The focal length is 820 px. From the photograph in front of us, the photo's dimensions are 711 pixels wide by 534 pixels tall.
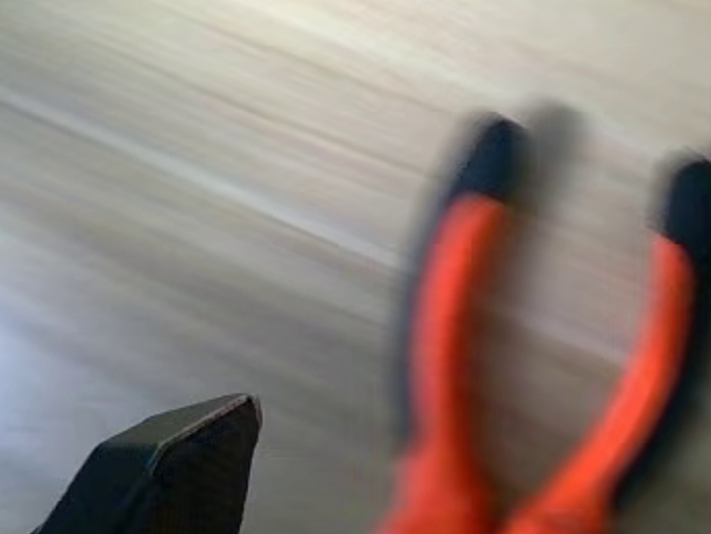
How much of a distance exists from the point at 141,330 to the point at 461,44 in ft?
0.31

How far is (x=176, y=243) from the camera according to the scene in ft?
0.62

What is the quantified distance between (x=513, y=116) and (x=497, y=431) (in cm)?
6.2

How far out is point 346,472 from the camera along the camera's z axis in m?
0.17

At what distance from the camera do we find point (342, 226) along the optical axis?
17.4 cm

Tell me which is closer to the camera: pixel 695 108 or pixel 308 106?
pixel 695 108

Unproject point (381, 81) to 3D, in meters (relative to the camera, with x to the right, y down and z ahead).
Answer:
(0.006, -0.038, 0.174)

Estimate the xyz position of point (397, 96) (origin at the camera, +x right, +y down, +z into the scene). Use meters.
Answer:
(0.009, -0.035, 0.173)

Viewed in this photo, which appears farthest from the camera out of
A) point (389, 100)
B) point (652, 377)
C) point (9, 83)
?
point (9, 83)

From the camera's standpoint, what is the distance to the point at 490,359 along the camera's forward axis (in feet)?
0.52

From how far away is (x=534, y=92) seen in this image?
0.529 feet

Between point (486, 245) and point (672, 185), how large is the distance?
0.04 m

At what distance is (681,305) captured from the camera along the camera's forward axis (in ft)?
0.47

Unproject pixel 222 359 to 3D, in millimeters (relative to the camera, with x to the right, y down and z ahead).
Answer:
(-29, 20, 182)

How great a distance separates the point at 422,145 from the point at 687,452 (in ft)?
0.26

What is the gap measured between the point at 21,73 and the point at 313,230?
0.09 m

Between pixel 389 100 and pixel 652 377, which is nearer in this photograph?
pixel 652 377

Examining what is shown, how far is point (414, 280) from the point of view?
0.17m

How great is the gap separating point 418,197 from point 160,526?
107 millimetres

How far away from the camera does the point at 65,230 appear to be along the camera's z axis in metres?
0.20

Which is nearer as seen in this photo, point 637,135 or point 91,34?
point 637,135

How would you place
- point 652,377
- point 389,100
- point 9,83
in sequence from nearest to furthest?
point 652,377 → point 389,100 → point 9,83

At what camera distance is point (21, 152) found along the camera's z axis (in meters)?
0.21
